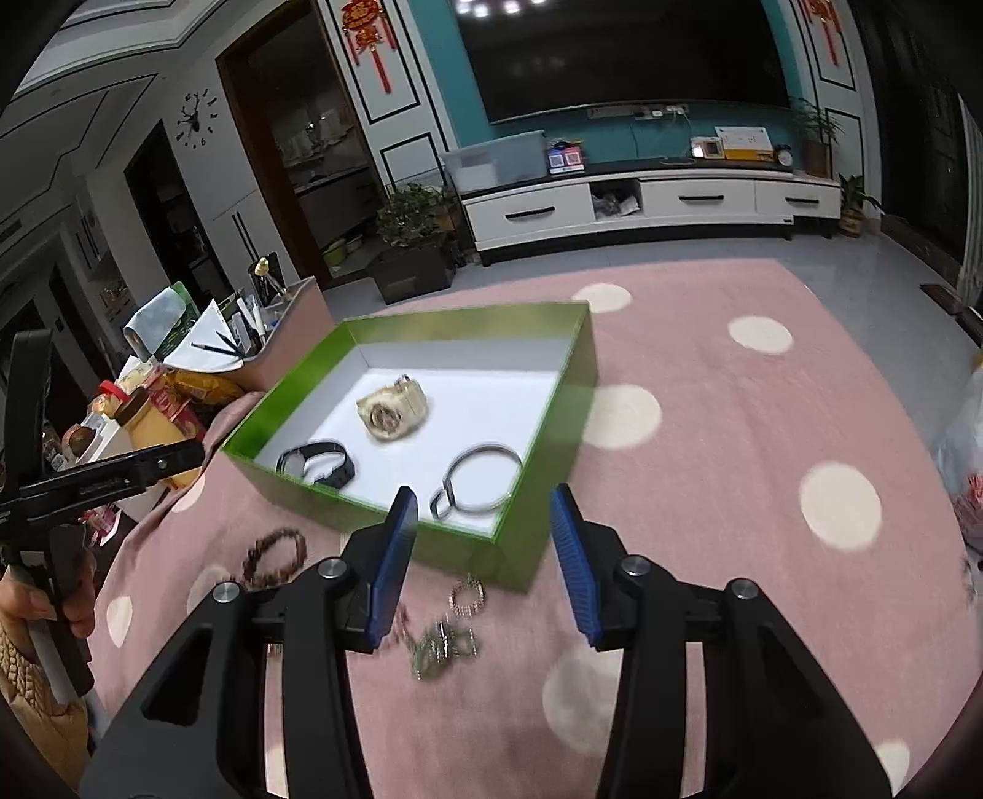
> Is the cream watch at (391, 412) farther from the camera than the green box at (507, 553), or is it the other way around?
cream watch
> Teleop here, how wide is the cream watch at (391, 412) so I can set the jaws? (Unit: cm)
5.9
